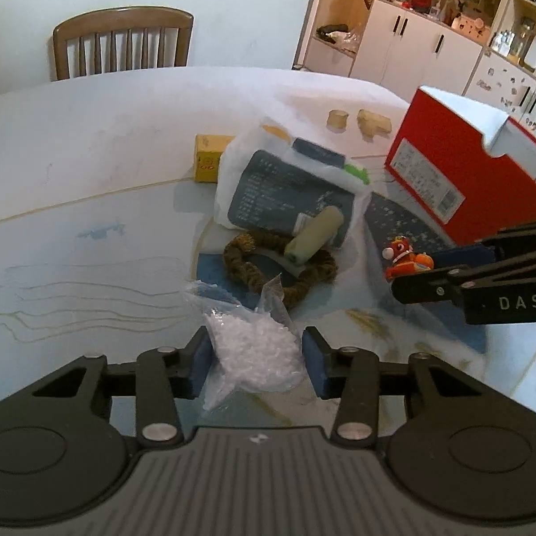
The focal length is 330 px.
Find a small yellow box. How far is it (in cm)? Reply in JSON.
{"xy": [208, 163], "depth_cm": 26.8}
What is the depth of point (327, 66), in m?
2.60
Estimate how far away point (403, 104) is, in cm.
57.5
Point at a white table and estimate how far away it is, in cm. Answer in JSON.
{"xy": [39, 159], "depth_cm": 26.6}
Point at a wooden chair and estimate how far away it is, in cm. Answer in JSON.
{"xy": [124, 43], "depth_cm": 86.9}
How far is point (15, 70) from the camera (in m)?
0.74
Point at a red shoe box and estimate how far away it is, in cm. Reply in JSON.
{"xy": [470, 172], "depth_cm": 26.5}
